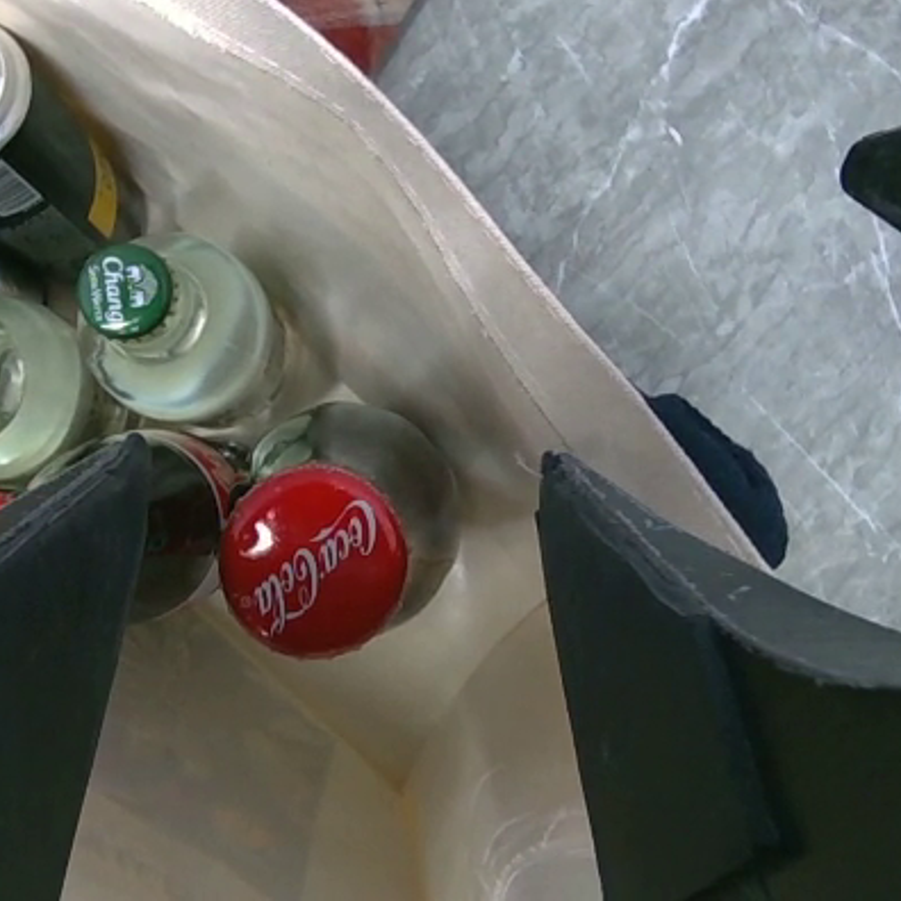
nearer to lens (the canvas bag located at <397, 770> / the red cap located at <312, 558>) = red cap
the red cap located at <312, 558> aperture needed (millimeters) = 26
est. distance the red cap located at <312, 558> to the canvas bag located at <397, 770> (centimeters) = 29.3
